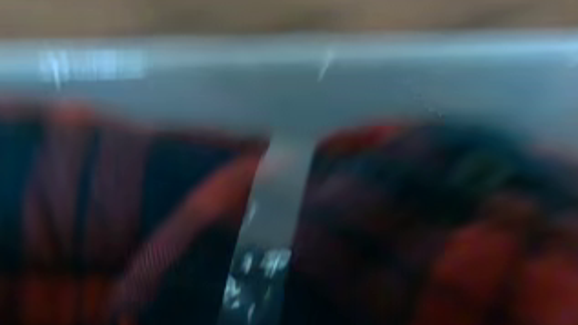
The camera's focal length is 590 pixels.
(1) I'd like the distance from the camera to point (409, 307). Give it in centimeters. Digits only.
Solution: 13.1
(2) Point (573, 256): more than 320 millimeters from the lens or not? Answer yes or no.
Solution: no
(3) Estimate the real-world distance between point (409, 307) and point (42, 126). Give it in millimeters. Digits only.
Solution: 103
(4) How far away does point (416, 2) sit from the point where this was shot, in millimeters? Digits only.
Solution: 388
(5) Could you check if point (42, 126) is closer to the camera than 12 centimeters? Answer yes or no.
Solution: no
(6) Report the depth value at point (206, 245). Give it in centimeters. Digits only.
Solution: 13.7
